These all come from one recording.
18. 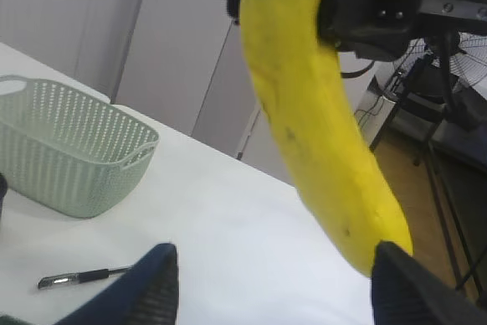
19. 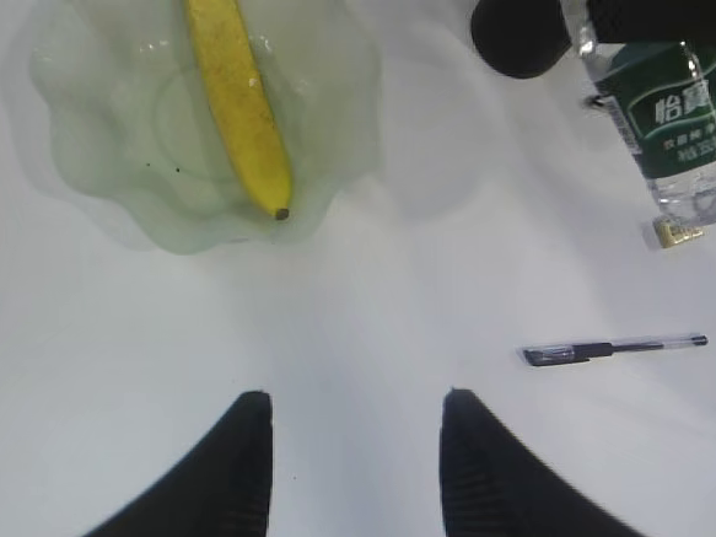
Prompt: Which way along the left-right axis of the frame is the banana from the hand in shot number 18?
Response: right

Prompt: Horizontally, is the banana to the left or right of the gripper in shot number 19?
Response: left

